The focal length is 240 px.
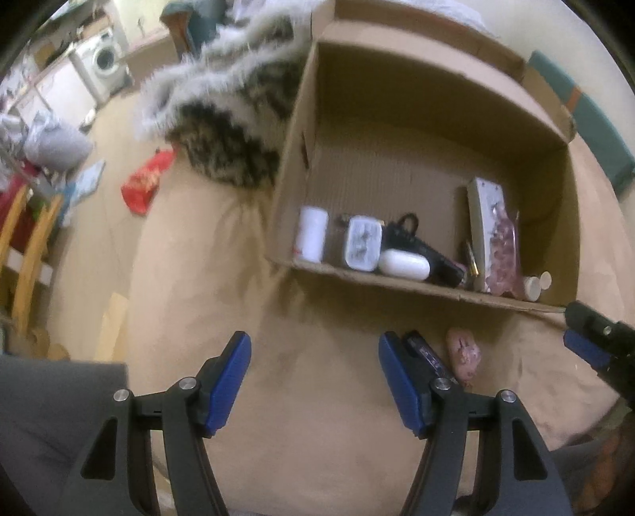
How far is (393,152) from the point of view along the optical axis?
0.23 m

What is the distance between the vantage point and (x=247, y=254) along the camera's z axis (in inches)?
8.87

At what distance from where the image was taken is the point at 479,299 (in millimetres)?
137

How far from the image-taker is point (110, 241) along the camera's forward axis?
74.8 centimetres

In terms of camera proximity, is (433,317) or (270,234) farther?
(433,317)

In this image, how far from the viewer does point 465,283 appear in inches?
8.31

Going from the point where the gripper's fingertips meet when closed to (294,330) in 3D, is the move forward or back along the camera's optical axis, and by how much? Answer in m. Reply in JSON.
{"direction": "forward", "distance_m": 0.072}

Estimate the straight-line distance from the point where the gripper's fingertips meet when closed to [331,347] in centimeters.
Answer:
7.6

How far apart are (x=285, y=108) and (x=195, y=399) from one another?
0.24 metres

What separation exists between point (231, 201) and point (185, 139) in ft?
0.37

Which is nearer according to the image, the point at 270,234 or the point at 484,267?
the point at 270,234

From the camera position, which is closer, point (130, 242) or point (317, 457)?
point (317, 457)

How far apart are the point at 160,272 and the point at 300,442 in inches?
8.34

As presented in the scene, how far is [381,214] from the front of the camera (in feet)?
0.75

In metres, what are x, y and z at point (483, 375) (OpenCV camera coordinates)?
(0.171, 0.107, 0.188)

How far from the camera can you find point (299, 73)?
19.6 centimetres

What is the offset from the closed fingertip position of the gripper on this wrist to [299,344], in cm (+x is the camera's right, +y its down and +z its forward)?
(-1.3, 2.8, 6.8)

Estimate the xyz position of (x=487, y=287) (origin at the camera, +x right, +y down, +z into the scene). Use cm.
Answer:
(16.7, 1.7, 19.4)

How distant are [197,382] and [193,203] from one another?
0.23 meters

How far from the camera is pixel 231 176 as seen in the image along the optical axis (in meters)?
0.25

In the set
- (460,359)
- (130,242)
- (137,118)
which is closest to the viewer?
(460,359)

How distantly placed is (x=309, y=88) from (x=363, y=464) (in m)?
0.31

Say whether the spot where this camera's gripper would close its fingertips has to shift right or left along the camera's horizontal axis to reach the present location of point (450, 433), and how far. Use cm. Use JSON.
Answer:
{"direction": "right", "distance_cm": 3.8}

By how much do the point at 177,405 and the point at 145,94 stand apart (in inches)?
15.45

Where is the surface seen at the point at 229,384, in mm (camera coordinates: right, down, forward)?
(-33, 44, 83)

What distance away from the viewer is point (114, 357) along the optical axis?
0.48 m

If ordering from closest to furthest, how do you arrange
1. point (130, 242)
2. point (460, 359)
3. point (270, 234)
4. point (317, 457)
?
point (270, 234) → point (317, 457) → point (460, 359) → point (130, 242)
